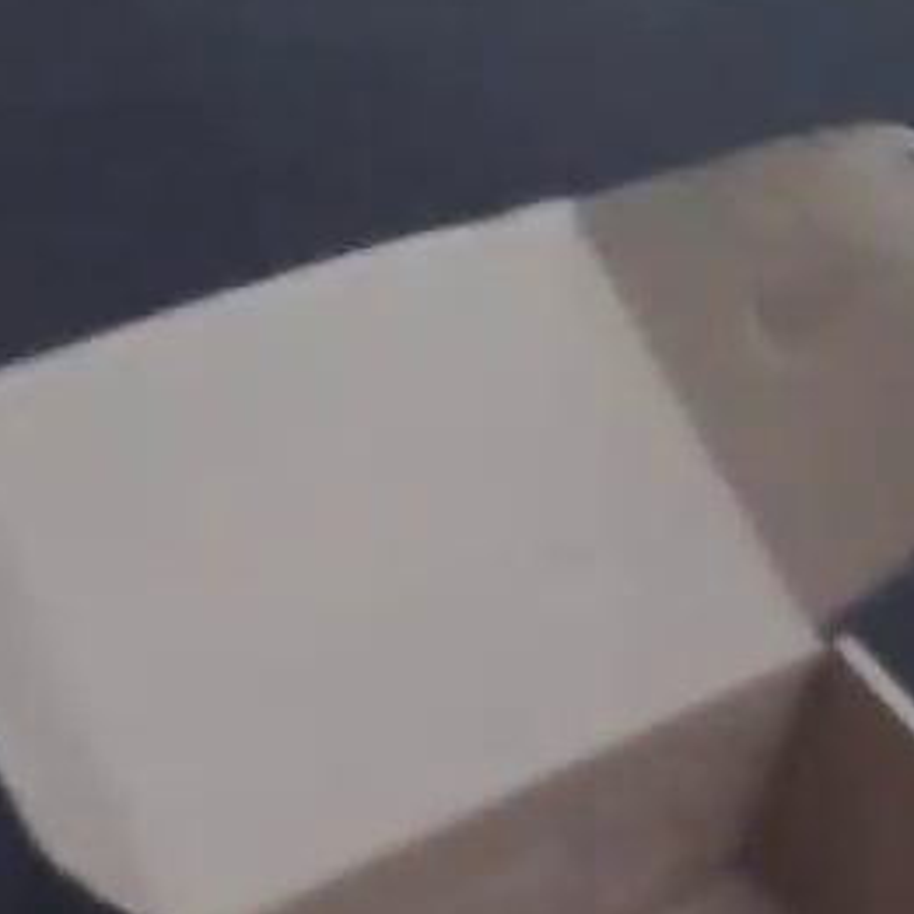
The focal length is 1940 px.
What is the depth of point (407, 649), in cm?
39.0
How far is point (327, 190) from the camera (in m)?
0.649
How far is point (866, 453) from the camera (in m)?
0.413
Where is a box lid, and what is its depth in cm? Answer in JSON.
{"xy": [302, 565], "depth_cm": 38.6}
